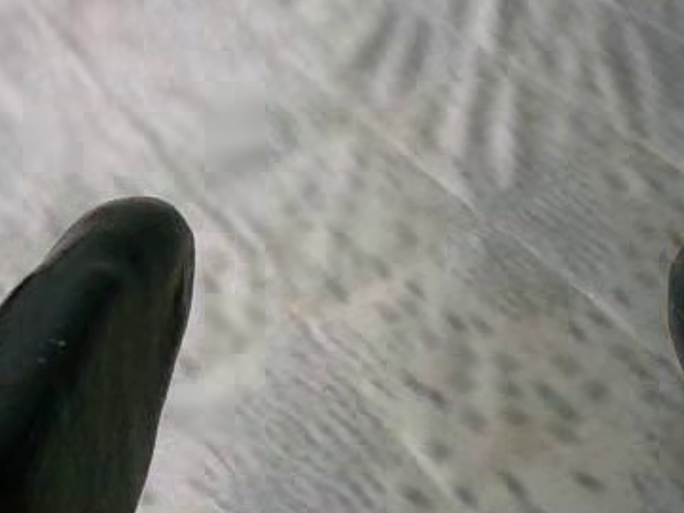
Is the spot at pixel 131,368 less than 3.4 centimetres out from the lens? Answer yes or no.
no

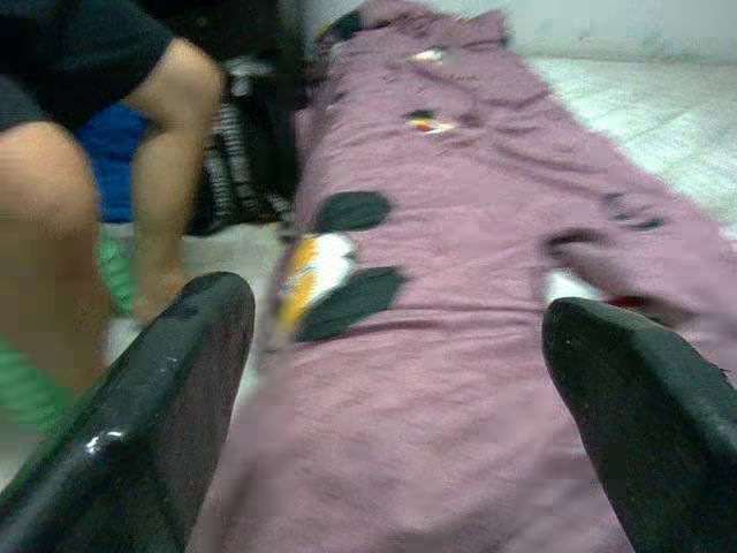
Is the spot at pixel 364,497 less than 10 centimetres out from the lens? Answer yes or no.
no

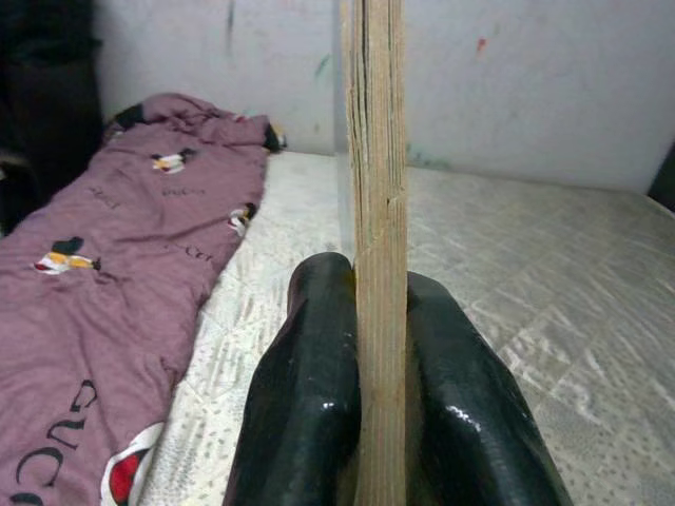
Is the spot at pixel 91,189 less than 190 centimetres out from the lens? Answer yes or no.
yes

